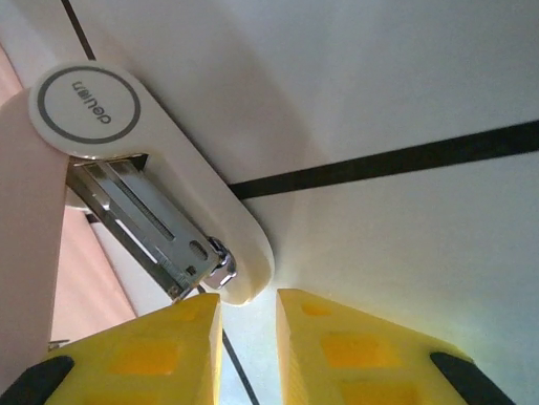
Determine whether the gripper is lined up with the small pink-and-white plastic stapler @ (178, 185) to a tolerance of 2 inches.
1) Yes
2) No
1
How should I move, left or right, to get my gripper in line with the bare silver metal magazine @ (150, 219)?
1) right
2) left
2
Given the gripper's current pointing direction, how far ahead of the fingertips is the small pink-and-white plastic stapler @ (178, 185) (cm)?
0.9 centimetres
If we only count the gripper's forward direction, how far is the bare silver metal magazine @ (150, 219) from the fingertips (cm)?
0.5 centimetres
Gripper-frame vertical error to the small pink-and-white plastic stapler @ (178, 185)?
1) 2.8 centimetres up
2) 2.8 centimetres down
1
